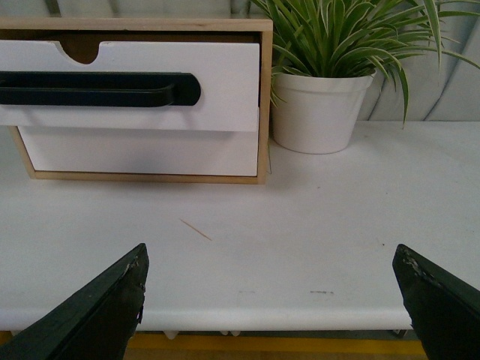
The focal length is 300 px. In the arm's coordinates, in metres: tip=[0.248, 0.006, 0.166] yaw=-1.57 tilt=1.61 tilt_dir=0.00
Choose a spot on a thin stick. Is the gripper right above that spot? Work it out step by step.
Thin stick: pixel (196, 229)
Spot straight below the gripper: below the picture
Gap right in the picture ~ -0.062 m
Gap up in the picture ~ 0.204 m
Picture right, in the arm's axes = (cos(yaw), sin(yaw)) = (cos(-1.57), sin(-1.57)) = (0.001, -1.000)
Picture up, in the arm's axes = (-sin(yaw), cos(yaw)) = (1.000, 0.001)
Move = gap right * picture right + gap up * picture up = -0.062 * (0.001, -1.000) + 0.204 * (1.000, 0.001) = (0.204, 0.062) m
New position = tip + move = (0.248, 0.006) + (0.204, 0.062) = (0.452, 0.068) m
Distance to move = sqrt(0.204**2 + 0.062**2) = 0.213 m
Lined up (within 0.02 m)? 0.213 >= 0.02, so no
